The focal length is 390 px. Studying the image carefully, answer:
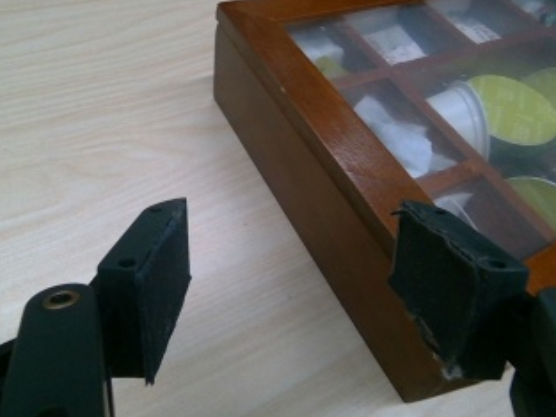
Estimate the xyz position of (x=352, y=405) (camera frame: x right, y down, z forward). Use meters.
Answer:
(0.029, 0.078, 0.152)

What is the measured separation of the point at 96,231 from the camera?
0.573ft

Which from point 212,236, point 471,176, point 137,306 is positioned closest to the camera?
point 137,306

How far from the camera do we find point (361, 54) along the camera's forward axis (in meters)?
0.200

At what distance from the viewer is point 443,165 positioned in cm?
16.3

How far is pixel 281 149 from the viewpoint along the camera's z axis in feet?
0.588

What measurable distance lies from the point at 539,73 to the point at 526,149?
6.9cm

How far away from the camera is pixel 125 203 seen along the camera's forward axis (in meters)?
0.186

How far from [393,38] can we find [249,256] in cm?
14.4

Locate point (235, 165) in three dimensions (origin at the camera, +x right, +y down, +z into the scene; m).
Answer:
(-0.024, -0.023, 0.211)

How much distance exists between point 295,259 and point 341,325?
0.036 meters

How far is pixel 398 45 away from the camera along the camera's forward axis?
0.694 ft

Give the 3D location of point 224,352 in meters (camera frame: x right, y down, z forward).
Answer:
(-0.022, 0.059, 0.155)

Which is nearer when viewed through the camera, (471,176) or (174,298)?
(174,298)

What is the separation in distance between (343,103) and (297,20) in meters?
0.070

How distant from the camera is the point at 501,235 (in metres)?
0.148

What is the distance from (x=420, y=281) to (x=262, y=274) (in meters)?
0.098

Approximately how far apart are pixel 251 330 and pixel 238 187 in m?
0.076

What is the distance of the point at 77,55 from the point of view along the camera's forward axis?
0.240 metres

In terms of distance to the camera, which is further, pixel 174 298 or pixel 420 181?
pixel 420 181

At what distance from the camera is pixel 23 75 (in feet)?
0.731

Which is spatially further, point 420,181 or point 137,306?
point 420,181

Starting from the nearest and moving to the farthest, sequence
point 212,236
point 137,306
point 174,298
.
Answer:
point 137,306
point 174,298
point 212,236
